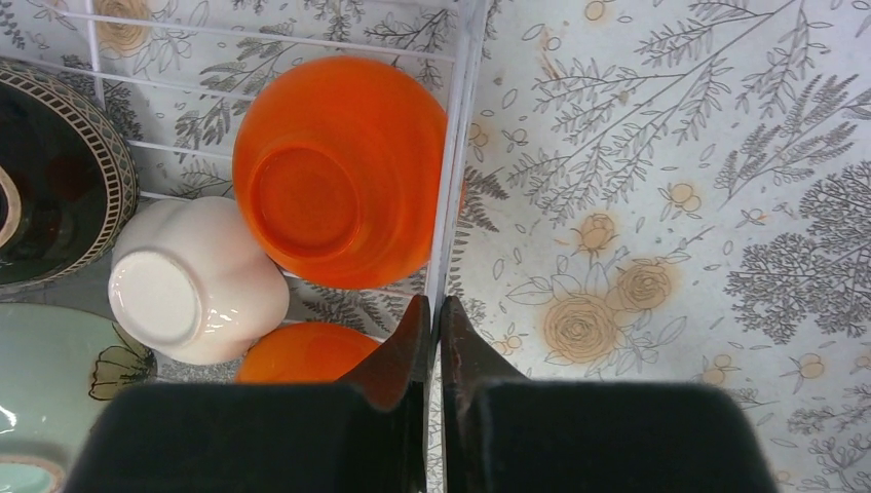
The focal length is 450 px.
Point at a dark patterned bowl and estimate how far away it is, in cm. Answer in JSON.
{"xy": [68, 172], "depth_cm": 20.1}
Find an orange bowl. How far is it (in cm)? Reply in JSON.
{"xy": [337, 153], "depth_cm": 16.5}
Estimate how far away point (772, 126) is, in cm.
20.5
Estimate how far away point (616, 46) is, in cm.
20.7
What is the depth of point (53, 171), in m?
0.20
